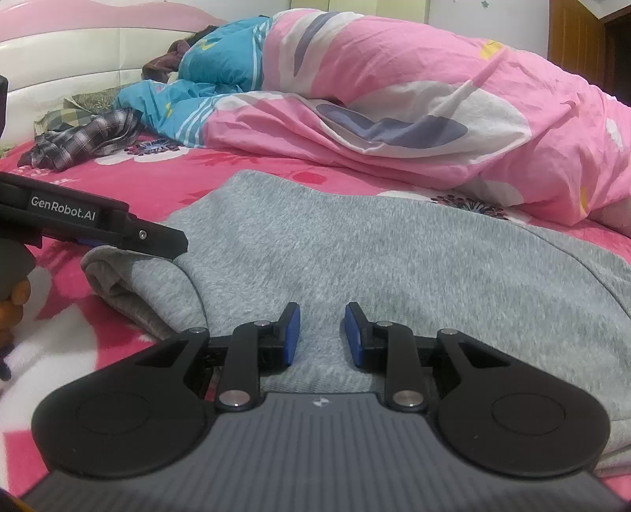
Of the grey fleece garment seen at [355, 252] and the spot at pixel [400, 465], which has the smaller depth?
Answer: spot at pixel [400, 465]
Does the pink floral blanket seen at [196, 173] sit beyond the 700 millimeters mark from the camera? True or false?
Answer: false
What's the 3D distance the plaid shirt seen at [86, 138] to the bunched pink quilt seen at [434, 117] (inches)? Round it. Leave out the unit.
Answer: 24
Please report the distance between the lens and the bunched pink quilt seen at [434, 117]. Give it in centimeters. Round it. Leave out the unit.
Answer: 35
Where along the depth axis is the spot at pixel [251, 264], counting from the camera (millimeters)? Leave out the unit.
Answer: 191
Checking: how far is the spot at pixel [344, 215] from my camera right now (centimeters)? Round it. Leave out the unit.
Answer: 25
